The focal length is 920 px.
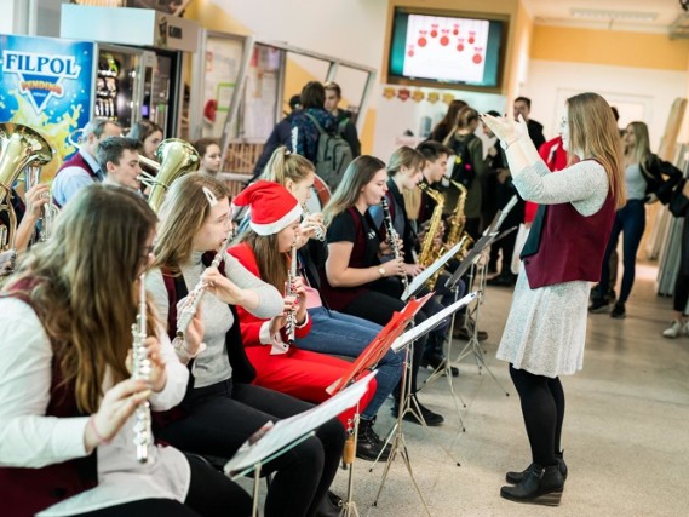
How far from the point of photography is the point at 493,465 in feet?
13.0

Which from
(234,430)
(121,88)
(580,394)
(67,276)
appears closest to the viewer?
(67,276)

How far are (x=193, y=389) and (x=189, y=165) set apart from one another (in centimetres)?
168

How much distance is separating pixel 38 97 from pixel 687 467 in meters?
4.36

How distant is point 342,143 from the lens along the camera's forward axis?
6.95 m

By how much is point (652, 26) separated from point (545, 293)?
1070cm

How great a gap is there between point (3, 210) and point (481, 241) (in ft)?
7.30

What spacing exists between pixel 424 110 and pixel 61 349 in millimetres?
8782

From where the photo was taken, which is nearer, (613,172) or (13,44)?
(613,172)

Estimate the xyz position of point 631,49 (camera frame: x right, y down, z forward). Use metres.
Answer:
(4.20, -3.06, 13.38)

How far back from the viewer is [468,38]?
1059 centimetres

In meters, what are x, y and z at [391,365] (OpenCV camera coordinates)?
(0.19, 0.43, 3.69)

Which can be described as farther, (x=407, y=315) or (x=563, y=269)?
(x=563, y=269)

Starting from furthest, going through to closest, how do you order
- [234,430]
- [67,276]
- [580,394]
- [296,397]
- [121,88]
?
[121,88] → [580,394] → [296,397] → [234,430] → [67,276]

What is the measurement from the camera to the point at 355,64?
9.15 m

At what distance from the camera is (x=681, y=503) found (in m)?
3.75

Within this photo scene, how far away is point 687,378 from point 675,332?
1273 millimetres

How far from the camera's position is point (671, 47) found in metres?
13.3

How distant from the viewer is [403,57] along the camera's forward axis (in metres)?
10.8

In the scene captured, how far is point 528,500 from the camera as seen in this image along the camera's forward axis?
11.8 feet

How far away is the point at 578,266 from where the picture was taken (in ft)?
11.2

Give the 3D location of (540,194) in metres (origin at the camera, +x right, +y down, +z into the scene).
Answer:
(0.69, -0.23, 3.24)

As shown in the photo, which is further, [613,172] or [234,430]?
[613,172]
